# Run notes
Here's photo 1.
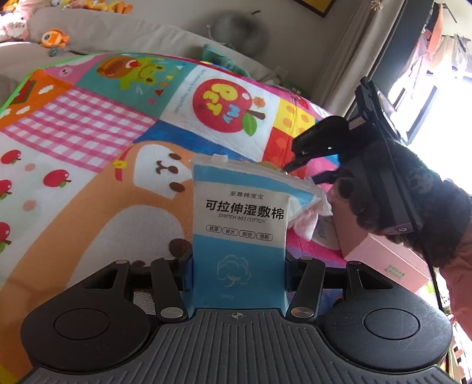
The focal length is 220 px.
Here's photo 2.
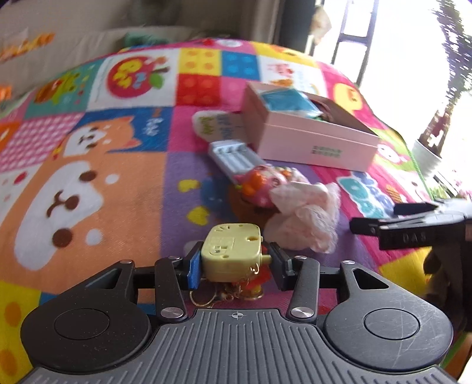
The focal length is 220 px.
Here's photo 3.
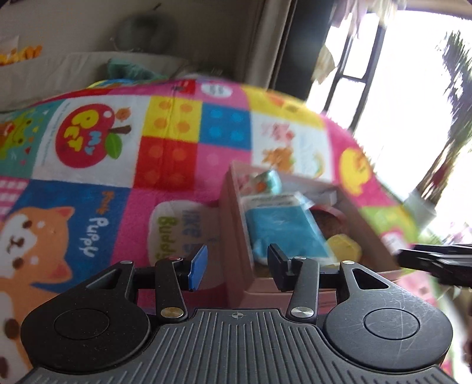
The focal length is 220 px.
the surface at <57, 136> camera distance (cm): 27.7
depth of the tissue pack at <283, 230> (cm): 18.3
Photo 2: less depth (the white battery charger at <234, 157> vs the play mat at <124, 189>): play mat
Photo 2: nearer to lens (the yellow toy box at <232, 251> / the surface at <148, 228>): yellow toy box at <232, 251>
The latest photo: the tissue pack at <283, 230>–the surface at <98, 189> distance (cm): 26.0
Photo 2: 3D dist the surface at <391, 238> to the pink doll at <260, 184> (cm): 12.4
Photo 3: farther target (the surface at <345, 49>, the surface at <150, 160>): surface at <345, 49>
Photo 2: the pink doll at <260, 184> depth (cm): 19.2
